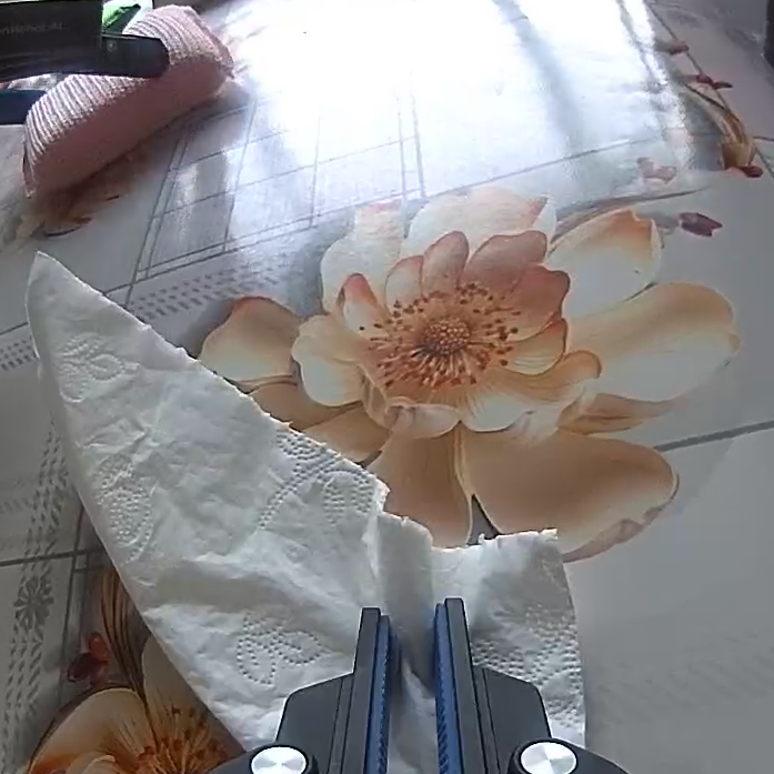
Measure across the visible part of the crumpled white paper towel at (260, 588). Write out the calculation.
Real span ≈ 5.7 cm
Endpoints: (200, 698), (336, 453)
Apparent span = √((336 − 200)² + (698 − 453)²) = 280 px
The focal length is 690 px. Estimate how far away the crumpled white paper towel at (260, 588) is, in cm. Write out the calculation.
Distance from the camera = focal length × real span ÷ apparent span = 690 × 5.7 ÷ 280 = 14.0 cm
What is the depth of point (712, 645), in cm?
11.1
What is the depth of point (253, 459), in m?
0.14
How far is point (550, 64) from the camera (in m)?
0.20
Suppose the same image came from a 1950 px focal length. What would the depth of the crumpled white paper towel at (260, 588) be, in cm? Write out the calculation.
Distance from the camera = focal length × real span ÷ apparent span = 1950 × 5.7 ÷ 280 = 39.7 cm
